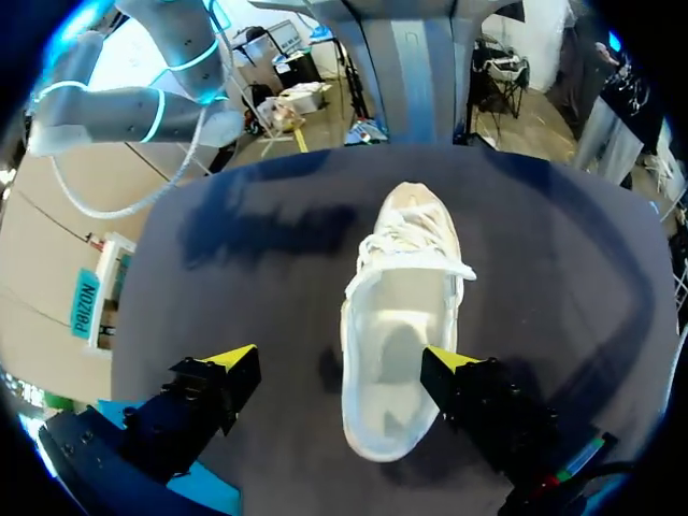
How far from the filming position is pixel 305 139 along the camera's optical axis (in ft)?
5.49

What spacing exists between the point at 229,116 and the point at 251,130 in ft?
7.02

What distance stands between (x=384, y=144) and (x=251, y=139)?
2.23 metres

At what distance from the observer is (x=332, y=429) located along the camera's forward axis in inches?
8.73

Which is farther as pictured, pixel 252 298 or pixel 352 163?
pixel 352 163

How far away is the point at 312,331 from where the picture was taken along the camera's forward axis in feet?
0.91

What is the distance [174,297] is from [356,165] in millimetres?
450

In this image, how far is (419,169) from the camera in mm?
324

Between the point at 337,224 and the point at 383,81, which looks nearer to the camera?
the point at 337,224

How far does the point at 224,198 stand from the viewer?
0.44 m

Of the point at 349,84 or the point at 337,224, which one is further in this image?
the point at 349,84

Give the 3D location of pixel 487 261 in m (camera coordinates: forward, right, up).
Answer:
(0.244, 0.182, 0.002)

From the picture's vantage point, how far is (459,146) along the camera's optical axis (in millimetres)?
320

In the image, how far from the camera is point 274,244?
346 mm

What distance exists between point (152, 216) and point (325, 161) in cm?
66.4

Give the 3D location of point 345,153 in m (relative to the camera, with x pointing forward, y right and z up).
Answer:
(0.382, 0.006, 0.202)

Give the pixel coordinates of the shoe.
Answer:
[403,324]

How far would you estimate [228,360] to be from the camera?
0.08 metres
